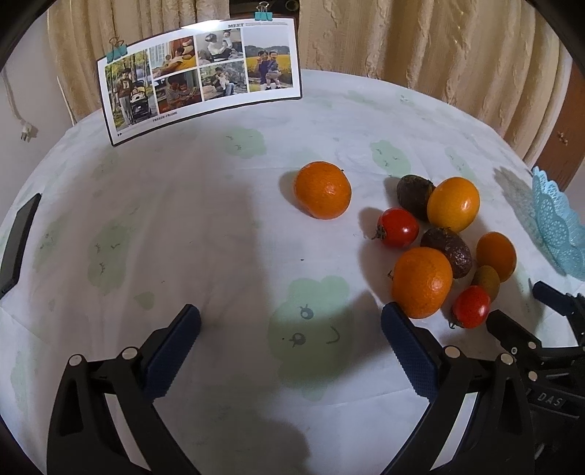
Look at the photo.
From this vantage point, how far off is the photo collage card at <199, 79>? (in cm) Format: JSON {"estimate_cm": 22.7}
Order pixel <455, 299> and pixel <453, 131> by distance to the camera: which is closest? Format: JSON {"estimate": "pixel <455, 299>"}
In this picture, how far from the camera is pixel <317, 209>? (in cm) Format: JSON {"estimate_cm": 14.0}
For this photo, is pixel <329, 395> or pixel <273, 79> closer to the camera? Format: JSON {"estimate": "pixel <329, 395>"}
